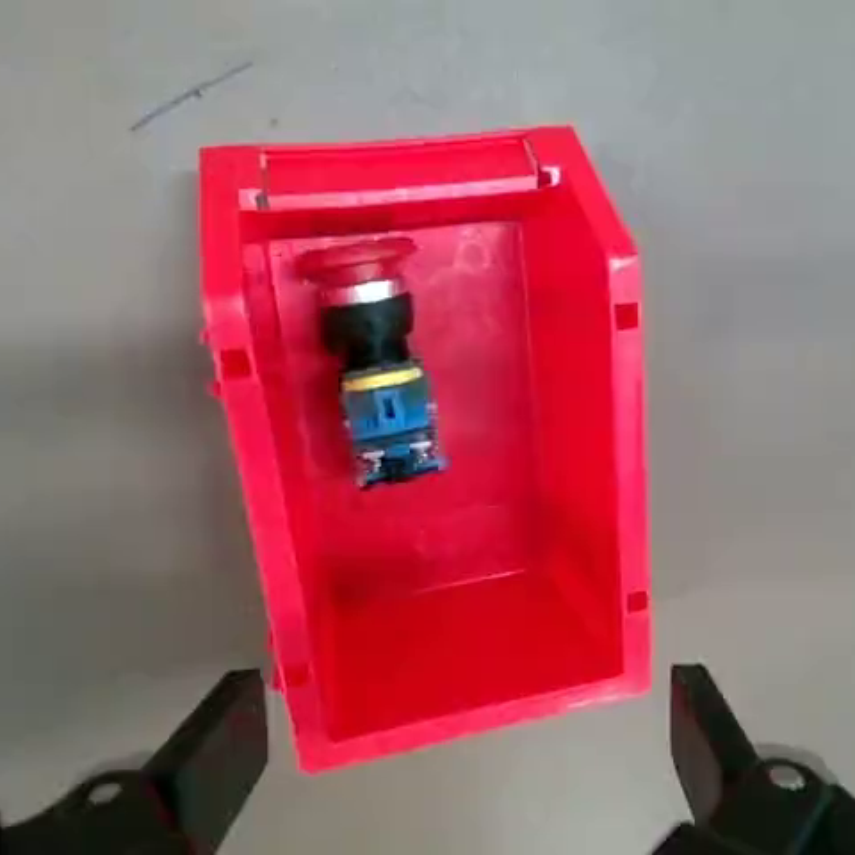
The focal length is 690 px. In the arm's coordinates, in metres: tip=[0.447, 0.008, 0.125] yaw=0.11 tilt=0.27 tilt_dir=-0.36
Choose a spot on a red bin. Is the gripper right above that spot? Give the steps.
Red bin: at (588, 444)
Where the gripper would land: (417, 505)
Gap right in the image: about 0.048 m
Gap up in the image: about 0.035 m
Image right, in the arm's axes = (cos(yaw), sin(yaw)) = (cos(0.11), sin(0.11)) = (0.994, 0.110)
Image up, in the arm's axes = (-sin(yaw), cos(yaw)) = (-0.110, 0.994)
Move = gap right * image right + gap up * image up = 0.048 * (0.994, 0.110) + 0.035 * (-0.110, 0.994) = (0.044, 0.040) m
Target = tip + move = (0.447, 0.008) + (0.044, 0.040) = (0.491, 0.048) m
Distance to move = sqrt(0.044^2 + 0.040^2) = 0.059 m
Lined up (within 0.02 m)? 0.059 >= 0.02, so no
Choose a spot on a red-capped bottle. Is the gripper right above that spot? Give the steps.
Red-capped bottle: at (376, 380)
Where the gripper would land: (417, 505)
Gap right in the image: about -0.014 m
Gap up in the image: about 0.054 m
Image right, in the arm's axes = (cos(yaw), sin(yaw)) = (cos(0.11), sin(0.11)) = (0.994, 0.110)
Image up, in the arm's axes = (-sin(yaw), cos(yaw)) = (-0.110, 0.994)
Move = gap right * image right + gap up * image up = -0.014 * (0.994, 0.110) + 0.054 * (-0.110, 0.994) = (-0.020, 0.052) m
Target = tip + move = (0.447, 0.008) + (-0.020, 0.052) = (0.427, 0.060) m
Distance to move = sqrt((-0.020)^2 + 0.052^2) = 0.056 m
Lined up (within 0.02 m)? 0.056 >= 0.02, so no
